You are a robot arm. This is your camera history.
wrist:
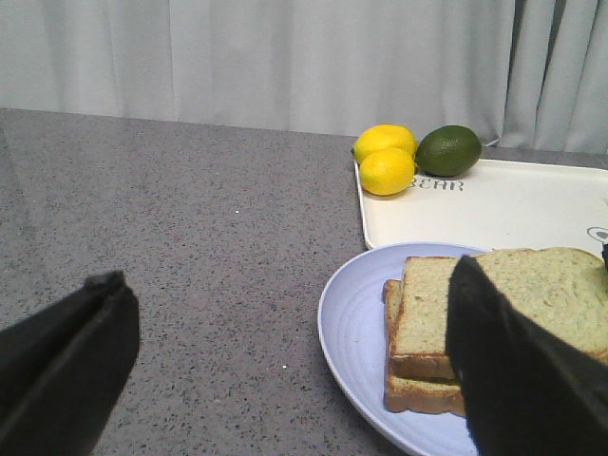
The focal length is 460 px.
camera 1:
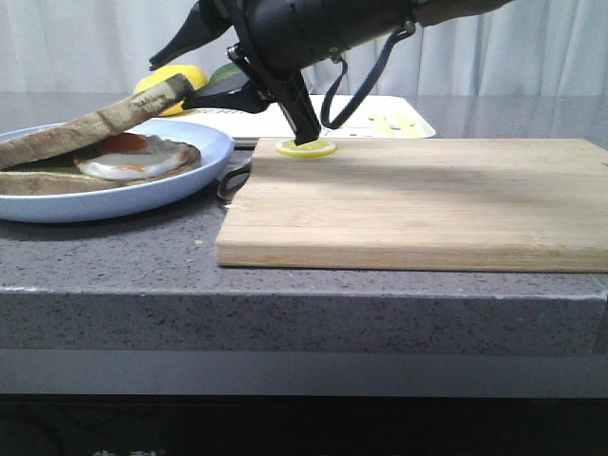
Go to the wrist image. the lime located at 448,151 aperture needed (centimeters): 8.2
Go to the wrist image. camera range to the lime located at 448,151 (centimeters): 59.9
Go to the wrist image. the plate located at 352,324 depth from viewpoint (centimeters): 36.3
